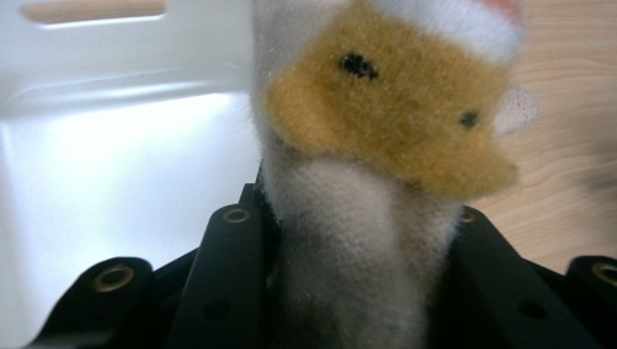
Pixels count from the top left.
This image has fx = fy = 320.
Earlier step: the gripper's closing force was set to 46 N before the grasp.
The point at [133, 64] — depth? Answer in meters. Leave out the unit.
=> 0.230
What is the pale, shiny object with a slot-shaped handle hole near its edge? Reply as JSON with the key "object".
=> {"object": "plastic tray"}
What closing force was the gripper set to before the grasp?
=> The gripper's closing force was set to 46 N.
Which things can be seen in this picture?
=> In view are a fuzzy plush item, black gripper fingers, a pale plastic tray and a wood-grain surface.
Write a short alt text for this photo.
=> A robot gripper holds a fuzzy white and golden-brown plush item close to the camera, above a wooden surface.
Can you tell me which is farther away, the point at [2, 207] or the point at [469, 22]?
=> point at [2, 207]
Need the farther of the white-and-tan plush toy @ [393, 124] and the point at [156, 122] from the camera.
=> point at [156, 122]
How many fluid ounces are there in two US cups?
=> Two US cups hold 16 US fluid ounces.
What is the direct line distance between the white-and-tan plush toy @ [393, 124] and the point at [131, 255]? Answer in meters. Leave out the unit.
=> 0.219
